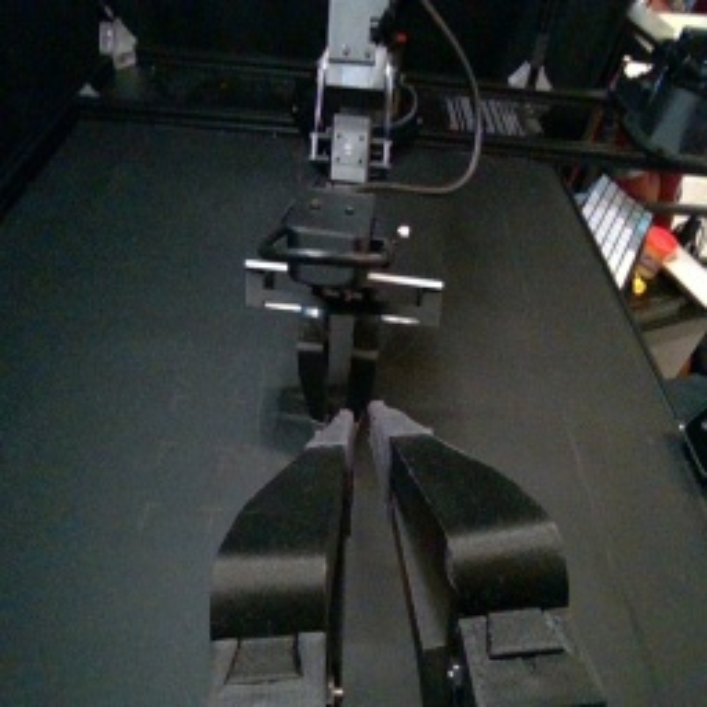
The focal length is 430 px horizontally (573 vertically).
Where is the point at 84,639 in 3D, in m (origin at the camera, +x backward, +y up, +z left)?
(-0.277, -0.137, 0.174)

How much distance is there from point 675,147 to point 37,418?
2.948ft

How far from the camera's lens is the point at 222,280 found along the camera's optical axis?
1.534 feet

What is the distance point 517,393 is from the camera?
0.418 metres

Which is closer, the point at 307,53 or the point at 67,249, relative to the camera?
the point at 67,249

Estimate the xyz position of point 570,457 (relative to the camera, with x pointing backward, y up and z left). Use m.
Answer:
(-0.385, -0.066, -0.195)

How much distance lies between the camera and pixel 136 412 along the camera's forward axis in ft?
1.212

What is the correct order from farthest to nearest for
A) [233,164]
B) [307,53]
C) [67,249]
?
[307,53] → [233,164] → [67,249]

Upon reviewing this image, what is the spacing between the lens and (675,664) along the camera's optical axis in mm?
300

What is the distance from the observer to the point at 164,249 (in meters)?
0.490

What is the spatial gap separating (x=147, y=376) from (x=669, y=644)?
0.445 m

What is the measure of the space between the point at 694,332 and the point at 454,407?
2.439 feet

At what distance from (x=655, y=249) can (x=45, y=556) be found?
1.005 meters

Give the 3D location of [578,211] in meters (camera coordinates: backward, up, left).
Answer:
(-0.606, 0.156, -0.319)

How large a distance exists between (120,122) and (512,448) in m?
0.643

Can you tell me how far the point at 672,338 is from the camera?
33.77 inches

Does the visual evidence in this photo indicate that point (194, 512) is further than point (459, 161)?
No

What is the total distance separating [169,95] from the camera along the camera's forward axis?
0.703m

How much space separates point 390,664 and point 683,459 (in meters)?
0.311

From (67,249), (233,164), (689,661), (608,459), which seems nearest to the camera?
(689,661)

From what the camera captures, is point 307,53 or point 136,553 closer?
point 136,553

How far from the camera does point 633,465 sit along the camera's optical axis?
38.6 cm

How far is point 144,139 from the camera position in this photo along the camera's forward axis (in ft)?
2.031
